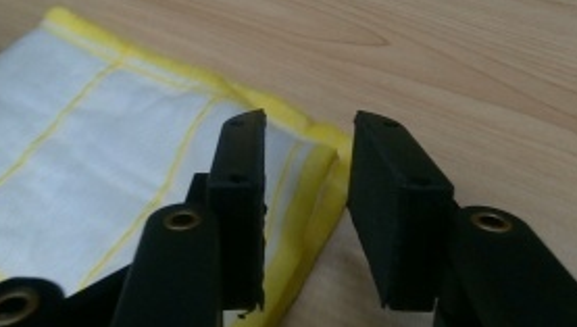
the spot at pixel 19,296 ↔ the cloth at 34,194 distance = 0.084 m
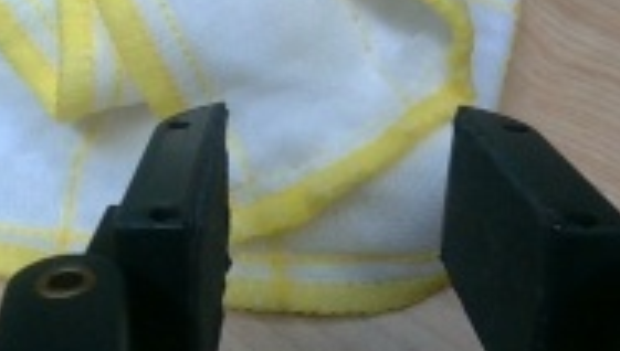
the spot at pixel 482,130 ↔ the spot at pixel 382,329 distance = 0.063 m
